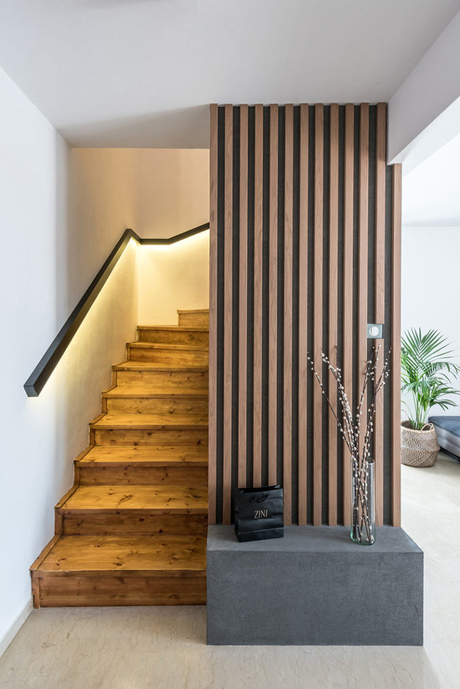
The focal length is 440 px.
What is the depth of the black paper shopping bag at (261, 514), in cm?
207.0
